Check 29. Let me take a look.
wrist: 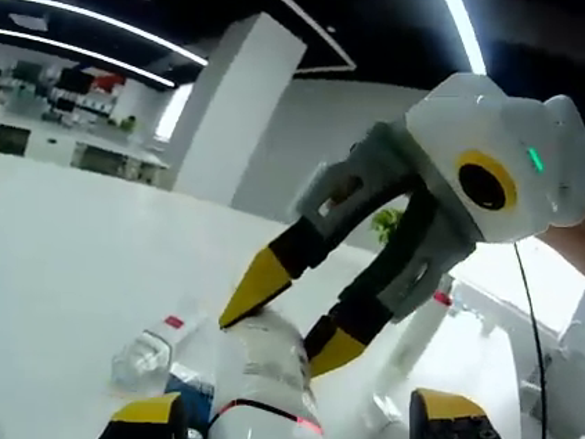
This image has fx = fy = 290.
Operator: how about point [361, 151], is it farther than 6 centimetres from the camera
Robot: Yes.
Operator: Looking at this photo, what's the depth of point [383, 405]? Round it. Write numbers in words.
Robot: Twenty-three centimetres.
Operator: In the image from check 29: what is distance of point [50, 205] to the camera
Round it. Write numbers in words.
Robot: Thirty-nine centimetres.
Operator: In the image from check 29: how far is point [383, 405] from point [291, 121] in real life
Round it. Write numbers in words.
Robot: Three hundred fifty-seven centimetres.
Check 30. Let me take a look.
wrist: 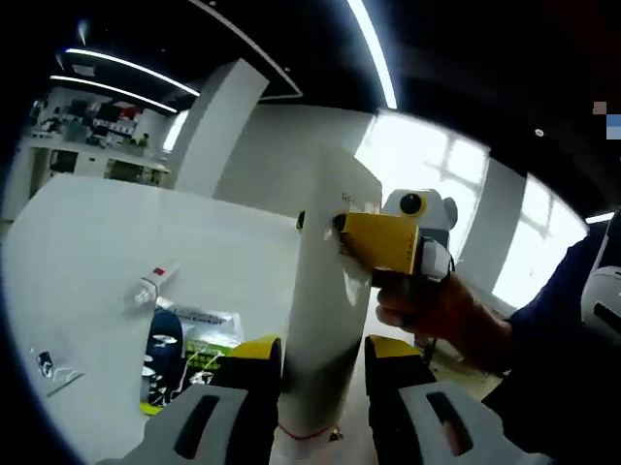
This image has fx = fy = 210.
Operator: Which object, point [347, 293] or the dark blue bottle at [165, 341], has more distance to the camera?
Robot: The dark blue bottle at [165, 341].
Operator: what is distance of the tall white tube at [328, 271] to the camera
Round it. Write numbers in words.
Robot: Nine centimetres.
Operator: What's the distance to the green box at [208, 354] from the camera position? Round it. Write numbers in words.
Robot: Seventeen centimetres.
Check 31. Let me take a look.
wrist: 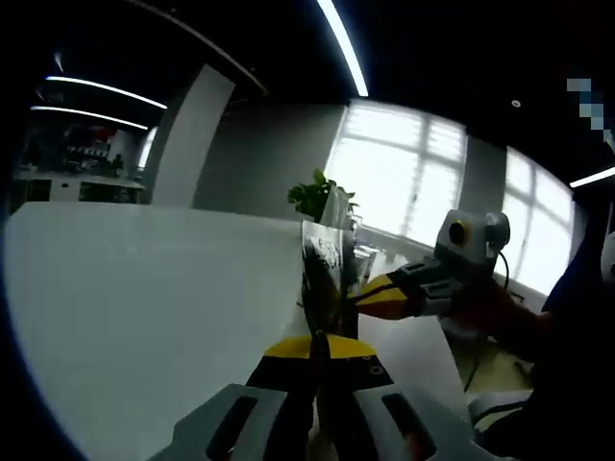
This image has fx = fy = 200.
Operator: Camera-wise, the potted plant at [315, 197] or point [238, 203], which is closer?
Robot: The potted plant at [315, 197].
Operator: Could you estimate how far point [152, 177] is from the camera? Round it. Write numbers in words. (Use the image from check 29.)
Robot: Two hundred forty-five centimetres.
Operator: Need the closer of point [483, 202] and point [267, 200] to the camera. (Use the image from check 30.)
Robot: Point [483, 202].
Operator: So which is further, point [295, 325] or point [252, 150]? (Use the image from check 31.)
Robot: Point [252, 150].
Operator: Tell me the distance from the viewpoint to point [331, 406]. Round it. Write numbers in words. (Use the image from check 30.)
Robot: Eight centimetres.
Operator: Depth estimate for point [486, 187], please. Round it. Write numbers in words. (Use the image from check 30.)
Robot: One hundred ninety-one centimetres.
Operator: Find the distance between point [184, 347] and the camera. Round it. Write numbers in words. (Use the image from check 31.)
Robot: Fourteen centimetres.
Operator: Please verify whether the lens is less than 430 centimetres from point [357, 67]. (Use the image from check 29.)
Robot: Yes.
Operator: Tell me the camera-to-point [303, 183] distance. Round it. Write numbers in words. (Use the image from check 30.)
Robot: Two hundred seventy-one centimetres.
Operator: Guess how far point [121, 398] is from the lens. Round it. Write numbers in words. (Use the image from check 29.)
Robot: Fourteen centimetres.
